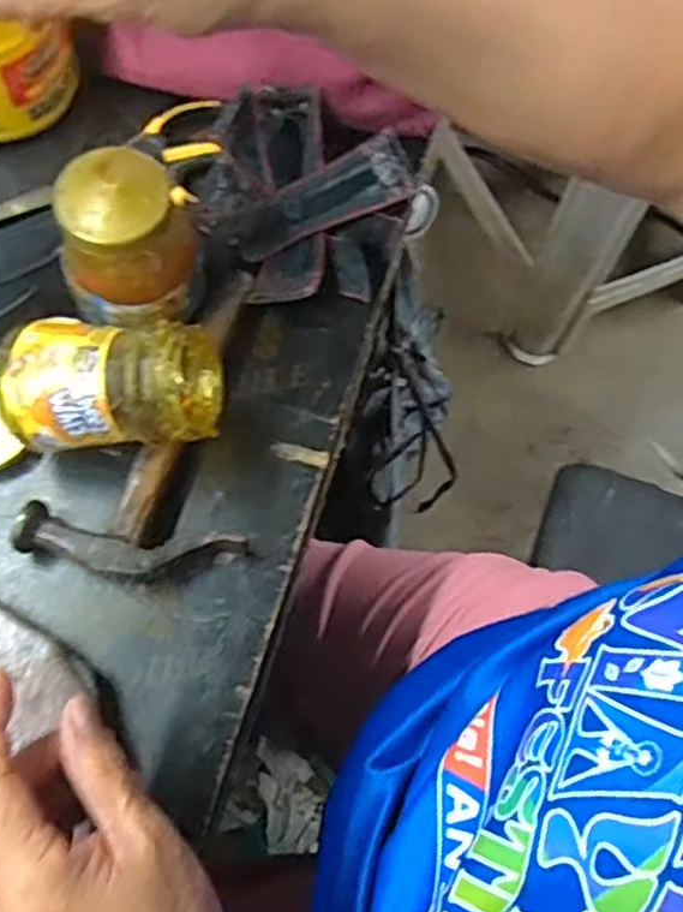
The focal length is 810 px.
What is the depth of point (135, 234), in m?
0.376
